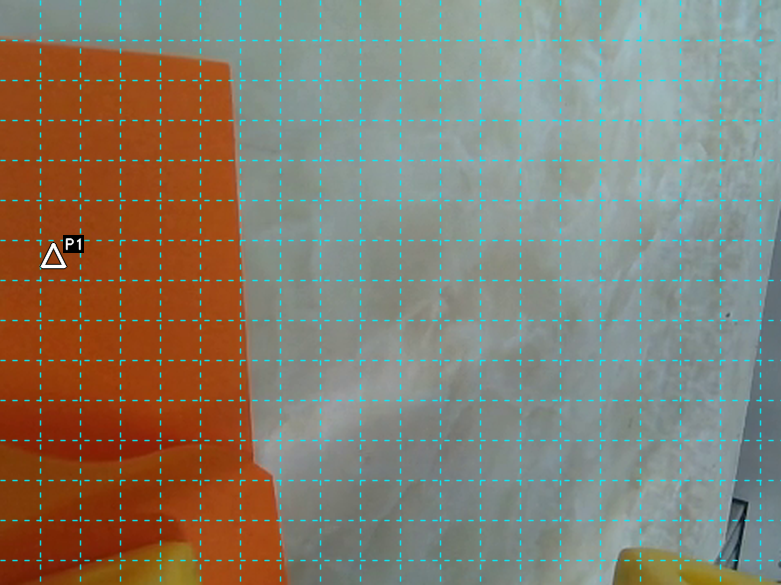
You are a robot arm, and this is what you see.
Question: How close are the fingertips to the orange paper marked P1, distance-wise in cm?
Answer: 6.4cm.

